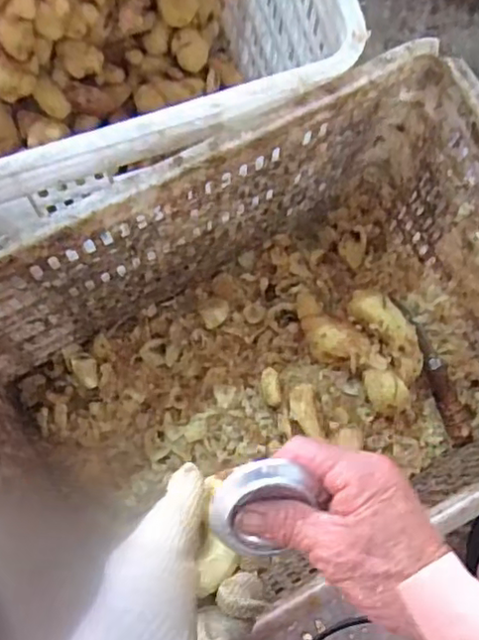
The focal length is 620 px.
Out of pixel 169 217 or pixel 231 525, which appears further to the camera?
pixel 169 217

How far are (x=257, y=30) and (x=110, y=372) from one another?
41.9 centimetres

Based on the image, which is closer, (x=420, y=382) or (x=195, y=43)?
(x=420, y=382)

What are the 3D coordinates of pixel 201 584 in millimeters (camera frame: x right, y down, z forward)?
(-21, 143, 319)

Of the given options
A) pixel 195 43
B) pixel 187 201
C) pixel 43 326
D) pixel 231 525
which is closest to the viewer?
pixel 231 525

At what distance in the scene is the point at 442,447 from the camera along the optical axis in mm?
711

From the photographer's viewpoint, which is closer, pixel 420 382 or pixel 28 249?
pixel 28 249

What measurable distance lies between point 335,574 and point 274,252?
50.1 centimetres

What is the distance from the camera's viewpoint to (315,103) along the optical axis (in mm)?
532

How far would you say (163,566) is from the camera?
0.302 meters

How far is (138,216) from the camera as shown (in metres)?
0.536

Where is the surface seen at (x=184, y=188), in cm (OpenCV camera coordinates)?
(-4.4, -10.3, 53.3)

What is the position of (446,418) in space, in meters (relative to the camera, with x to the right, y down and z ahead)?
(0.236, 0.113, 0.696)

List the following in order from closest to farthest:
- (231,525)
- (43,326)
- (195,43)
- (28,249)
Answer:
(231,525) → (28,249) → (43,326) → (195,43)

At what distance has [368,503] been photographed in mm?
287

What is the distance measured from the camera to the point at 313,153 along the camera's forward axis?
0.609 m

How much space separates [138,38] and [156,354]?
37.9cm

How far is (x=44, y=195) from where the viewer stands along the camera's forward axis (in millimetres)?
551

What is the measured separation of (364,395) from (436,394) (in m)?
0.093

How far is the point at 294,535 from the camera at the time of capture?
302 mm

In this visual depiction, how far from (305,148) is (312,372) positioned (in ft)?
0.763

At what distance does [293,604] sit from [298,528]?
0.155 m

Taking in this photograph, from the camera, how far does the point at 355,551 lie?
278 mm
